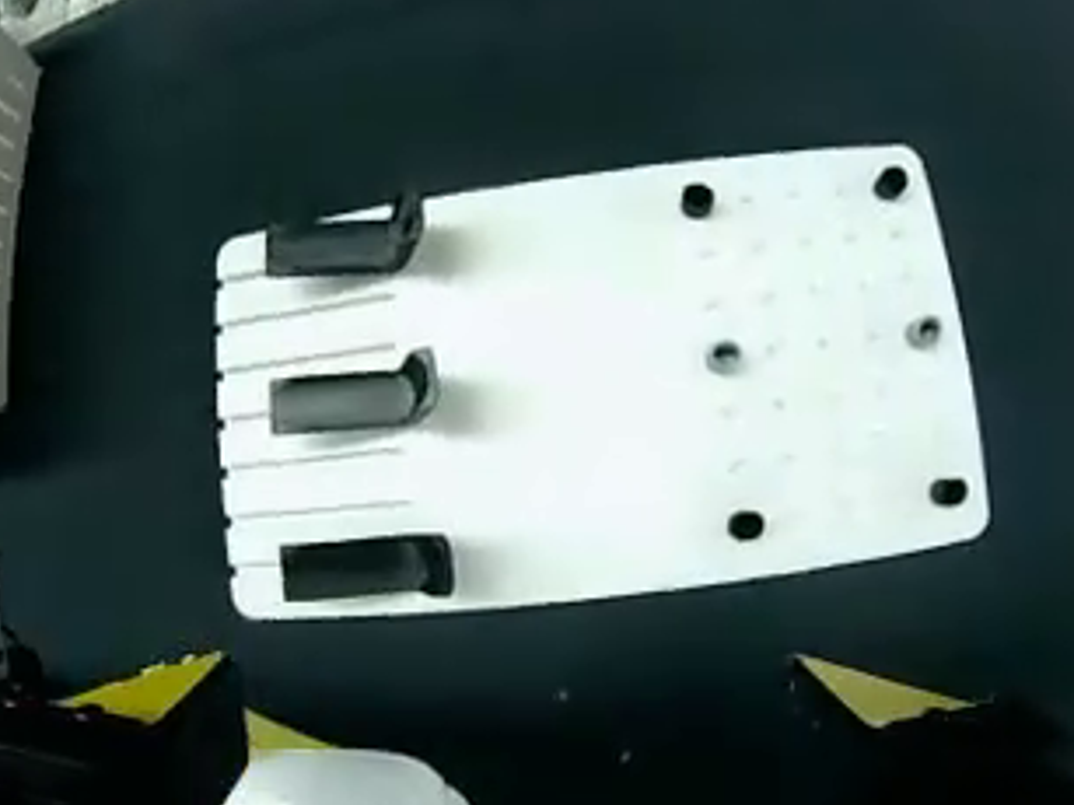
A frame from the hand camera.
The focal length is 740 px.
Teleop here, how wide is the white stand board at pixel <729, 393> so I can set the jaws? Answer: 15.7 cm
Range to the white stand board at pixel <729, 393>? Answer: 25.9 cm
